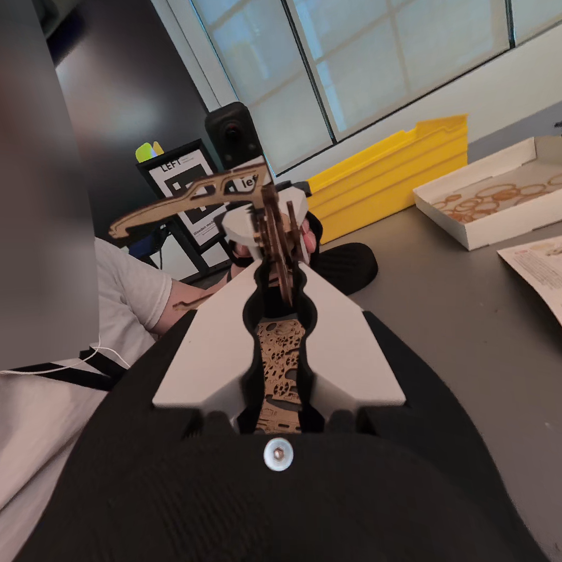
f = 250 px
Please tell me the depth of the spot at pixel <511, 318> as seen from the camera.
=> ~188 mm
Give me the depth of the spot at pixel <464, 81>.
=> ~2152 mm
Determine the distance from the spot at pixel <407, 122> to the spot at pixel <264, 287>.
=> ~2939 mm
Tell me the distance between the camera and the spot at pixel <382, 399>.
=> ~64 mm
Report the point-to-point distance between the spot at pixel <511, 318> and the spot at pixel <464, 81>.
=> ~2999 mm
